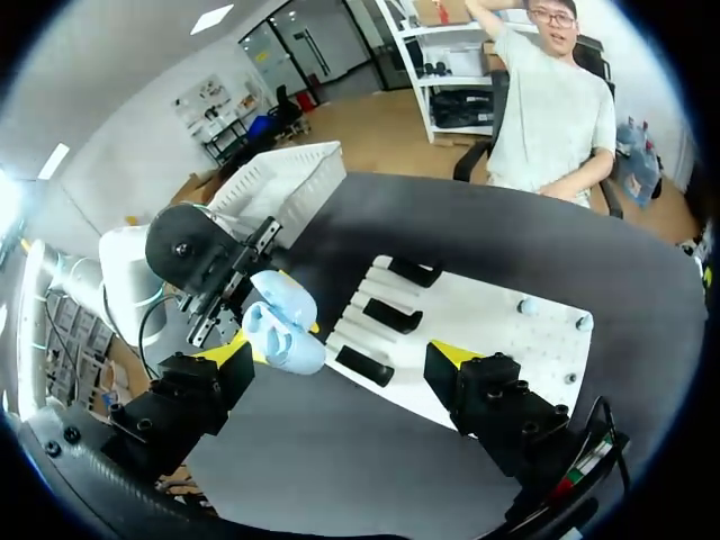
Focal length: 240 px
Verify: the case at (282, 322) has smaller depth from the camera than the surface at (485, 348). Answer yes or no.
yes
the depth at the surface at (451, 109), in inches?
roughly 56.0 in
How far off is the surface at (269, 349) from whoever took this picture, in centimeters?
roughly 10.8 cm
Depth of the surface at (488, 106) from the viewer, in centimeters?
roughly 126.2 cm
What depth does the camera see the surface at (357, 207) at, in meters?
roughly 0.415 m
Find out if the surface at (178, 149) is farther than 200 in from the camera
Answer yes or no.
no
